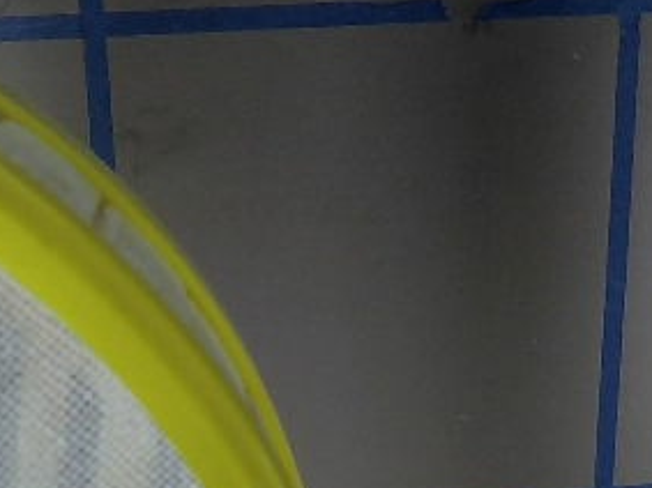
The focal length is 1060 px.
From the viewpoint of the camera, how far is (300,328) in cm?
49.6

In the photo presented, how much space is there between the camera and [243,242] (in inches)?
19.08

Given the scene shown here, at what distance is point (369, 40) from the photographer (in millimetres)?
477

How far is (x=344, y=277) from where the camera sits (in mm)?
495

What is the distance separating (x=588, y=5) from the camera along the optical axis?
19.32 inches

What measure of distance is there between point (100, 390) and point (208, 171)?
1.094ft

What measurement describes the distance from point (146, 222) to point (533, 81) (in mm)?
380

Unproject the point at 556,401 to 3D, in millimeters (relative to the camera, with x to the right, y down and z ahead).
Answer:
(113, 78, 525)

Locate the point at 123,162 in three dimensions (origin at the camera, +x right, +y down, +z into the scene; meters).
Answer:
(-0.089, -0.036, 0.469)

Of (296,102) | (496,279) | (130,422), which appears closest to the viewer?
(130,422)

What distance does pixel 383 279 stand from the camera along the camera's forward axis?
0.499 metres

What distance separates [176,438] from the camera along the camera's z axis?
4.64 inches

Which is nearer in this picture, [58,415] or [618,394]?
[58,415]

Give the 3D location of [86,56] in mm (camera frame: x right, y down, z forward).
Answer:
(-102, -80, 458)

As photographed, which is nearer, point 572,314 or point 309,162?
point 309,162

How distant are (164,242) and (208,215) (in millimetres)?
343

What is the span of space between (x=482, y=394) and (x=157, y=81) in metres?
0.213

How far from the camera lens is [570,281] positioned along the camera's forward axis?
20.24 inches

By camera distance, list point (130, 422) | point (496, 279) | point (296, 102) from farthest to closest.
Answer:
point (496, 279)
point (296, 102)
point (130, 422)

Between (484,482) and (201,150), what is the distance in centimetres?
21.5

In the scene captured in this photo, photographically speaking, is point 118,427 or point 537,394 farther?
point 537,394

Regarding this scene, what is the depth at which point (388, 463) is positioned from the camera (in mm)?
516

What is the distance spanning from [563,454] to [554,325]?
0.221 feet
